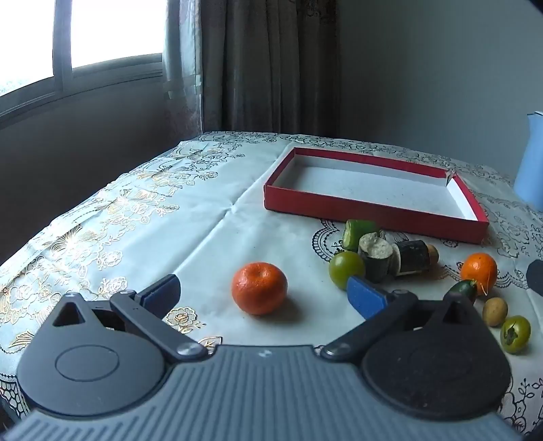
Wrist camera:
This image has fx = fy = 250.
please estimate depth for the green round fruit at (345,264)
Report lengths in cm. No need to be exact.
21
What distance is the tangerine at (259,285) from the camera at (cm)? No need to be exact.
19
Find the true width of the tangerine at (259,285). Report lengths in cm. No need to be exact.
4
